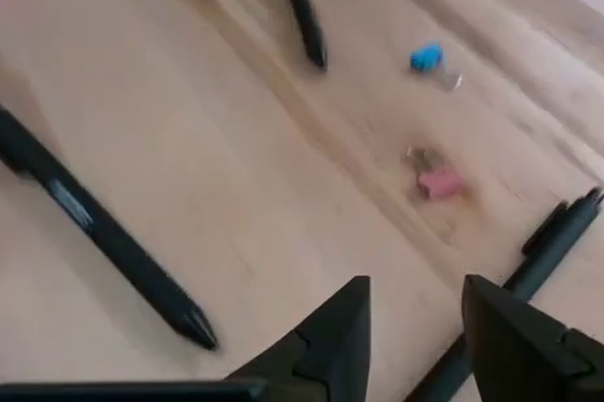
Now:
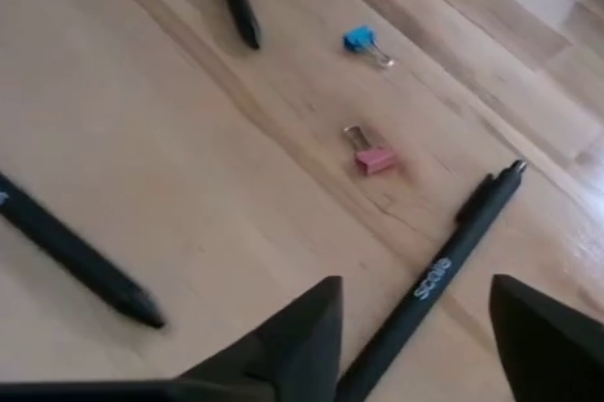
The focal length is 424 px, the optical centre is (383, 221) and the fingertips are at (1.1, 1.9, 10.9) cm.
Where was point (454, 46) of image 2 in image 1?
[528, 63]
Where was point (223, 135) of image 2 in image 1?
[285, 157]
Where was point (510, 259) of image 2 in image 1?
[585, 298]
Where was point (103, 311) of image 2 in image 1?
[163, 330]
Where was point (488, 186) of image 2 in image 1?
[560, 216]
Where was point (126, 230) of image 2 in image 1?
[191, 250]
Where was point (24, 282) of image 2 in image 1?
[98, 298]
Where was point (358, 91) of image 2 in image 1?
[423, 112]
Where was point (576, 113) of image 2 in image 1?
out of view
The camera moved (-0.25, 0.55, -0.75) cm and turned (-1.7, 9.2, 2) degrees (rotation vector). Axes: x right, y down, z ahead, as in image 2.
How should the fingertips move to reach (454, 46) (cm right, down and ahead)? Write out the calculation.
In image 1: (528, 63)
Lens distortion: small
With the camera's turn undone = (528, 63) rotated by (1.7, -9.2, -2) degrees = (451, 51)
Parallax in y = 51 - 46 = 5 px, too small to triangulate
Depth ≈ 22.5 cm
Right of the camera = (x - centre x) × depth / focal length = (454 - 383) × 22.5 / 424 = 3.8 cm
Down from the camera = (y - centre y) × depth / focal length = (46 - 221) × 22.5 / 424 = -9.3 cm
From the fingertips = (right, down, depth) - fingertips = (3.8, -9.3, 22.5) - (1.1, 1.9, 10.9) = (2.7, -11.2, 11.6) cm
Between the fingers? no
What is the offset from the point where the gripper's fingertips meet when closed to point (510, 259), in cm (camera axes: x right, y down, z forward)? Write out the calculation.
In image 1: (585, 298)
Lens distortion: small
With the camera's turn undone = (585, 298) rotated by (1.7, -9.2, -2) degrees = (508, 275)
Parallax in y = 275 - 259 = 16 px
Pixels from centre = 275 - 221 = 54 px
Depth = (focal length × move down - pixels from centre × move ahead) / parallax = (424 × 0.55 - 54 × (-0.75)) / 16 = (233.2 - (-40.5)) / 16 = 273.7 / 16 = 17.1 cm
Right of the camera = (x - centre x) × depth / focal length = (510 - 383) × 17.1 / 424 = 5.1 cm
Down from the camera = (y - centre y) × depth / focal length = (259 - 221) × 17.1 / 424 = 1.5 cm
From the fingertips = (right, down, depth) - fingertips = (5.1, 1.5, 17.1) - (1.1, 1.9, 10.9) = (4.0, -0.4, 6.2) cm
Between the fingers? no
